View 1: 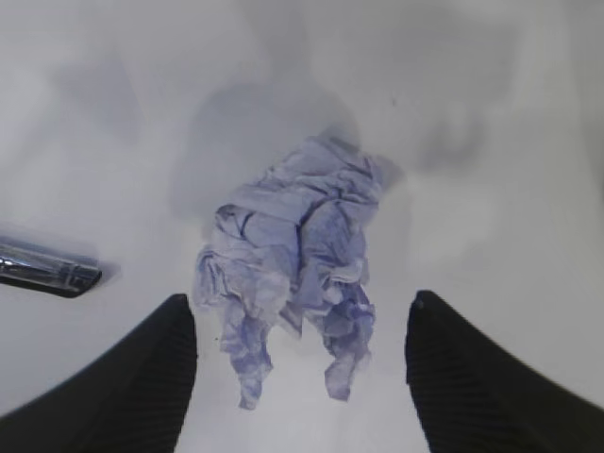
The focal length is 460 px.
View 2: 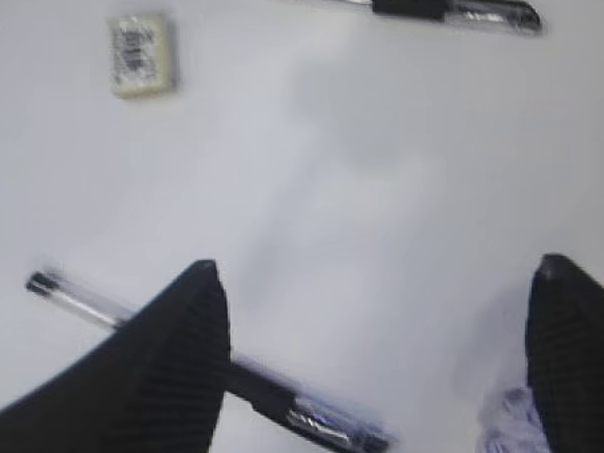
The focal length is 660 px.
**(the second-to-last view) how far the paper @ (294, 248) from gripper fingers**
Measured at the fingertips, my distance to the paper @ (294, 248) is 1.8 centimetres.

